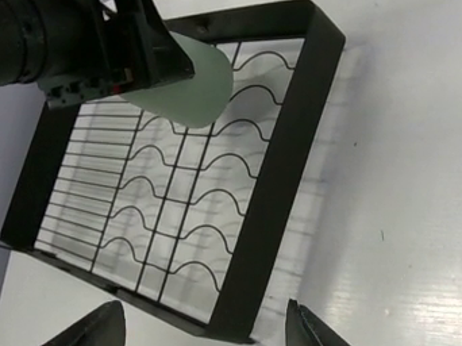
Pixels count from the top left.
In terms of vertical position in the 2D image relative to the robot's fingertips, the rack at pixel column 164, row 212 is further up.
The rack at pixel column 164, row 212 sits 412 mm from the gripper's fingertips.
